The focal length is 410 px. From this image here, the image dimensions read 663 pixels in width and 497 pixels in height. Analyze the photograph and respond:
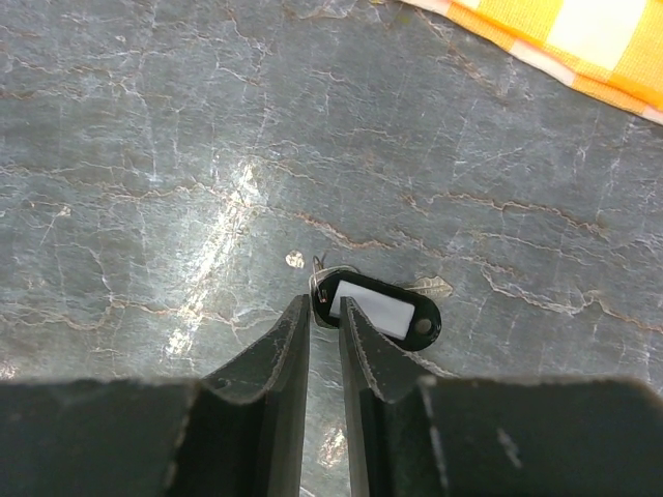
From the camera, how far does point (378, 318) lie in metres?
0.150

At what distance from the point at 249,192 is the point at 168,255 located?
42 mm

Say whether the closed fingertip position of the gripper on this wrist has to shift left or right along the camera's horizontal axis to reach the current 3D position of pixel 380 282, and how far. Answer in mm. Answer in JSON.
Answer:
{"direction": "right", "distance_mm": 21}

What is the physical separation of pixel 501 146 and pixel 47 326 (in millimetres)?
196

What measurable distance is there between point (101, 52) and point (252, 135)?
71 millimetres

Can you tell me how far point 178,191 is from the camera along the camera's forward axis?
160 mm

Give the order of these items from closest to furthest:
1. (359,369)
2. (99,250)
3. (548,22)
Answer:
(359,369) → (548,22) → (99,250)

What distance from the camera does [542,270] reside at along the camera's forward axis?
0.486 ft

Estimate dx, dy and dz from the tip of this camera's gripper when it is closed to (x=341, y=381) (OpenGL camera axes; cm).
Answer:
(0.6, -3.1, -0.9)

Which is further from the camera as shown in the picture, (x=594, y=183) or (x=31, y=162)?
(x=31, y=162)

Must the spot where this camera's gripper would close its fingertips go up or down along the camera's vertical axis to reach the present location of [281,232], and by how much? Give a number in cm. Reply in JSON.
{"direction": "up", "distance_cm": 2.7}

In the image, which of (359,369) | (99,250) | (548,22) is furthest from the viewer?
(99,250)

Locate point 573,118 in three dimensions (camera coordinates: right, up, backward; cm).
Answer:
(8.8, 4.7, -14.5)

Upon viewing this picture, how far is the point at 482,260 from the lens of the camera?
0.492 ft

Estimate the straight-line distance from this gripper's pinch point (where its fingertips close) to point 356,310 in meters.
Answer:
0.022

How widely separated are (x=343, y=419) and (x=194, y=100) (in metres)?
0.138

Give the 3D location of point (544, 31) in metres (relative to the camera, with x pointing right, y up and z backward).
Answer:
(0.073, 0.074, -0.137)

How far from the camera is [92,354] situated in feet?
0.548

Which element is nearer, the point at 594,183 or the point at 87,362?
the point at 594,183

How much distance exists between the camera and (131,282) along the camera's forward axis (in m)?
0.164

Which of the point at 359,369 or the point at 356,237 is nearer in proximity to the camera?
the point at 359,369

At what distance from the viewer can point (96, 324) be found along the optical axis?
6.55 inches

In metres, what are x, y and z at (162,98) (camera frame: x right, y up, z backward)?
(-0.066, 0.060, -0.159)

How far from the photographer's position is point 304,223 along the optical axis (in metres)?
0.156

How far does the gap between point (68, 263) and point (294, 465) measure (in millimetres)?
136

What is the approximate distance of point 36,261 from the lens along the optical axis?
0.550 feet

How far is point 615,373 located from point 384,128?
0.407 ft
